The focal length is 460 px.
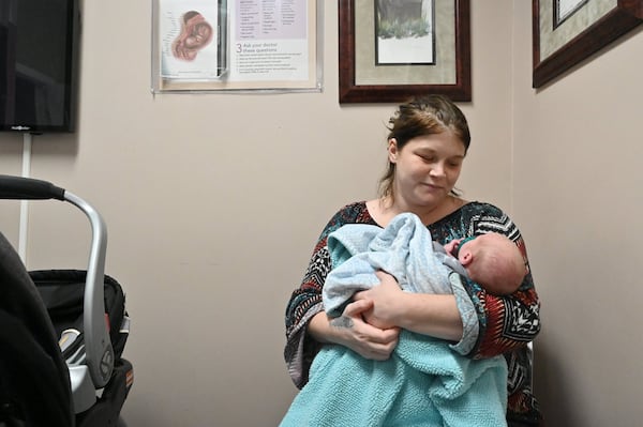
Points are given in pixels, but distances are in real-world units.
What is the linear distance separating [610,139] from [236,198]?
1048mm

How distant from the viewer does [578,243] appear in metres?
1.09

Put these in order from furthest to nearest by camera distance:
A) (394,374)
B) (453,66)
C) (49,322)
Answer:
(453,66) > (394,374) > (49,322)

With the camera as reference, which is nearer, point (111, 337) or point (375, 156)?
point (111, 337)

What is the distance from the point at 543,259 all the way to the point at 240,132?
3.28ft

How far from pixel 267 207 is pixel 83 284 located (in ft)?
1.90

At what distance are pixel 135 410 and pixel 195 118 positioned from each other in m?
0.99

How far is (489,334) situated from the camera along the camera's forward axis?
86 centimetres

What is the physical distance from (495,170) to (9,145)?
5.30ft

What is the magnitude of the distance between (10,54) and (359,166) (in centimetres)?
118

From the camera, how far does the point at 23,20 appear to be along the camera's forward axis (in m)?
1.47

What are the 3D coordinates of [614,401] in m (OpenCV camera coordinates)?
(0.60, 0.39, 0.94)

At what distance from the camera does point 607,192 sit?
38.2 inches

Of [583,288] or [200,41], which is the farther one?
[200,41]

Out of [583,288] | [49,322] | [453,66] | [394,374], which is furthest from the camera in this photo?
[453,66]

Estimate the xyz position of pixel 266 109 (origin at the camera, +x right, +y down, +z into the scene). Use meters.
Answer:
(-0.18, -0.34, 1.51)

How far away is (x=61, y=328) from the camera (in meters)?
1.13

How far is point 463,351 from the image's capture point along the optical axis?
84 centimetres

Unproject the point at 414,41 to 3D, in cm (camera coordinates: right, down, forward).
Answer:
(30, -55, 147)

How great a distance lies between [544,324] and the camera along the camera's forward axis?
4.23ft

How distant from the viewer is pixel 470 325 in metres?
0.84

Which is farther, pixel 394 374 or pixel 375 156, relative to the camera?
pixel 375 156

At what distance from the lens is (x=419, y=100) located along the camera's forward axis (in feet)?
3.74
